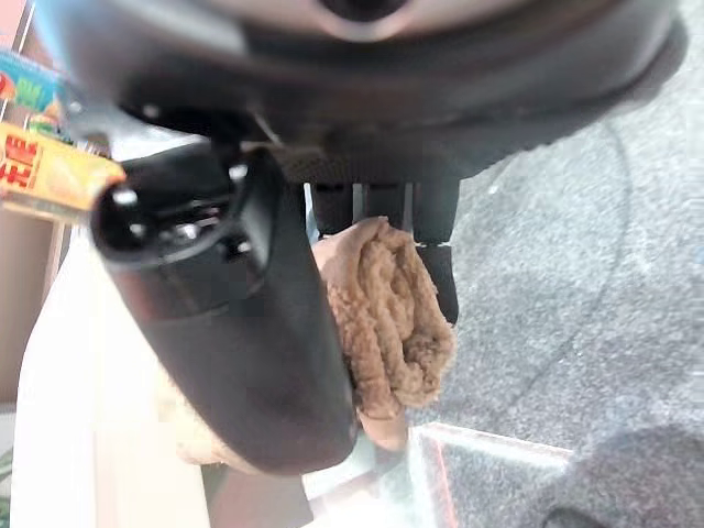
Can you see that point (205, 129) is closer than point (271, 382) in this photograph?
Yes

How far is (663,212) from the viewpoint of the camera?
0.385m

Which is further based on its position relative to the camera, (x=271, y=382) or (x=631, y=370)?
(x=631, y=370)

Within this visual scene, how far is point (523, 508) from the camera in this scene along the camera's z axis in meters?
0.420

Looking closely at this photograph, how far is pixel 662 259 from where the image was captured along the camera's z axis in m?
0.378

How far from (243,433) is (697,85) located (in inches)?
23.23

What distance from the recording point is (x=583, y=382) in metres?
0.404

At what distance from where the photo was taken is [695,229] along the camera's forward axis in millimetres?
364

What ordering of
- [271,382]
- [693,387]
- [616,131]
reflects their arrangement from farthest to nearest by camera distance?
[616,131] → [693,387] → [271,382]

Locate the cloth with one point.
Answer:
(386, 319)

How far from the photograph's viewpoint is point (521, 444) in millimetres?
433

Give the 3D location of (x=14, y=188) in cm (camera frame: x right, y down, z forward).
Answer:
(-36.6, -9.2, 35.7)

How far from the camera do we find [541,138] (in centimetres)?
6.3

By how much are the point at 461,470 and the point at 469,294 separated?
25.3 cm

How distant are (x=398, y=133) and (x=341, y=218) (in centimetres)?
7.0

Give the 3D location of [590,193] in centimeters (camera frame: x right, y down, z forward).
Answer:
(31.4, -10.6, 43.7)

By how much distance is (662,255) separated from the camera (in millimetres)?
379

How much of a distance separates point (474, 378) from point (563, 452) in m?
0.130
